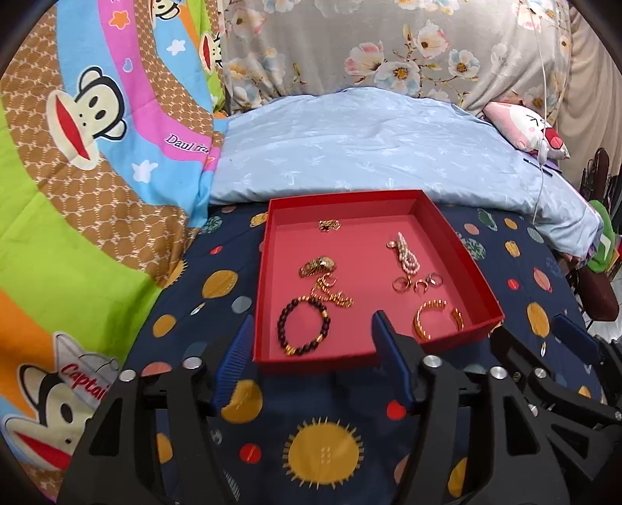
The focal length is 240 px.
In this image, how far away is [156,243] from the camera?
307 mm

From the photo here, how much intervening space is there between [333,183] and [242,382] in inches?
12.73

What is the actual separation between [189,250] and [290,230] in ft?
0.556

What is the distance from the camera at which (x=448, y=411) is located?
0.048 meters

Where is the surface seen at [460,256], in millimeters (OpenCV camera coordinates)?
(184, 6, 256)

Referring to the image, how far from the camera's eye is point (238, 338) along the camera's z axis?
9.2cm

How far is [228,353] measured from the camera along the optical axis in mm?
81

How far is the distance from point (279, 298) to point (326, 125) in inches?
22.86

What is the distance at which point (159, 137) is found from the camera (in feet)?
1.347

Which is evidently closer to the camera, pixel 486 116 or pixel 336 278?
pixel 336 278

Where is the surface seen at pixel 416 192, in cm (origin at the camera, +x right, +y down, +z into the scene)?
(16.5, -9.5, 34.5)

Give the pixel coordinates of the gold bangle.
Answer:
(437,318)

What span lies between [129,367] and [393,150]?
627 millimetres

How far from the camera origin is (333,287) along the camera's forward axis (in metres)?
0.282

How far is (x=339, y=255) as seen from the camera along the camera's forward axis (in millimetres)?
318

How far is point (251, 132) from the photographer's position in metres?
0.636

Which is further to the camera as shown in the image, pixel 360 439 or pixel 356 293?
pixel 356 293

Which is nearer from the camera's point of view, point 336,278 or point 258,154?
point 336,278
